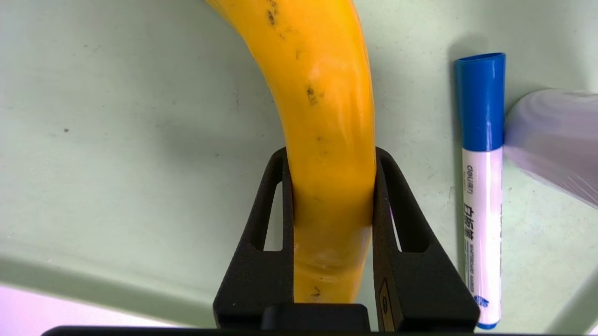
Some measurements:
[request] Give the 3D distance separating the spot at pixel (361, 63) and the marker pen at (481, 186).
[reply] ~8.6 cm
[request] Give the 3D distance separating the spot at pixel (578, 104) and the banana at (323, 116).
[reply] ~9.3 cm
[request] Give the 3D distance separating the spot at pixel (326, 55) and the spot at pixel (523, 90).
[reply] ~10.4 cm
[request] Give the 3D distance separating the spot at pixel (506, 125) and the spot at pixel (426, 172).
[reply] ~3.8 cm
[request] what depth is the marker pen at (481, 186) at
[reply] ~13.2 cm
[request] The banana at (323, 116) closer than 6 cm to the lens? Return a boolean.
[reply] false
